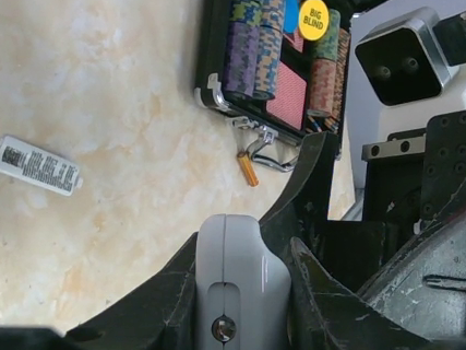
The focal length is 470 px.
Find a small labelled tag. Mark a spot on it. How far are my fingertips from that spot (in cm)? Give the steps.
Where the fingertips would meet: at (245, 248), depth ≈ 14.9 cm
Small labelled tag: at (24, 162), depth ≈ 30.9 cm
Forward = object depth - fingertip depth = 30.9 - 14.9 = 16.0 cm
Right of the fingertips ≈ -14.5 cm
Down from the fingertips ≈ -3.6 cm
Total distance = √(forward² + right² + down²) = √(16.0² + (-14.5)² + (-3.6)²) = 21.9 cm
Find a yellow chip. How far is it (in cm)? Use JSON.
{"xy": [313, 9], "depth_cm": 58.2}
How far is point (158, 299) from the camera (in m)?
0.093
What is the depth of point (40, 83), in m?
0.318
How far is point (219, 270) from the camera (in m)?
0.098
